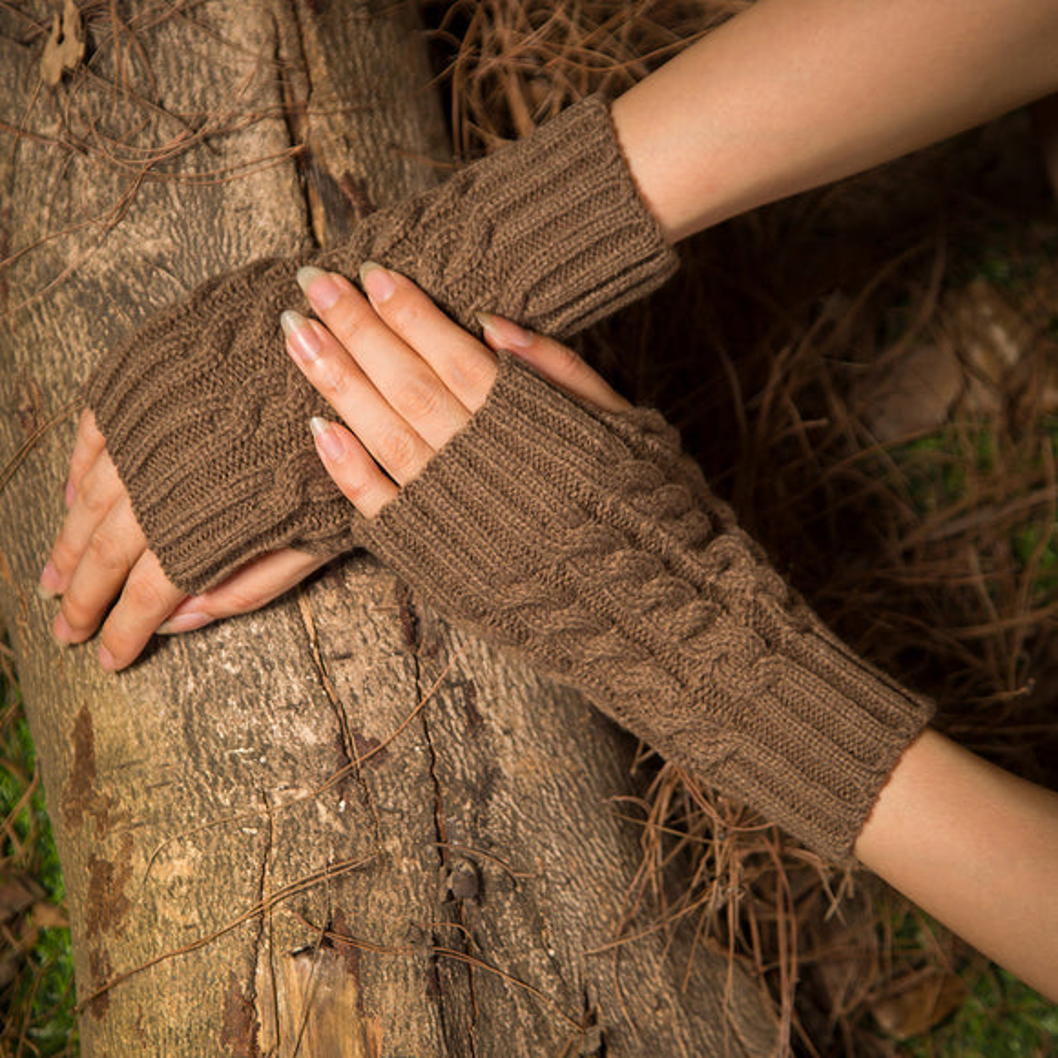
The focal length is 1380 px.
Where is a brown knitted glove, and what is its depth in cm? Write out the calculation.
Position in the image: (258, 404)
Endpoints: (126, 486), (624, 163)
Size in pixels = √((624 - 126)² + (486 - 163)²) = 594 px
Actual size ≈ 19.5 cm
Depth = focal length · actual size / size in pixels = 1380 · 19.5 / 594 = 45.3 cm
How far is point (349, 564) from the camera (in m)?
0.473
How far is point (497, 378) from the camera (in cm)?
43.7
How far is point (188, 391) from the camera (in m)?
0.448
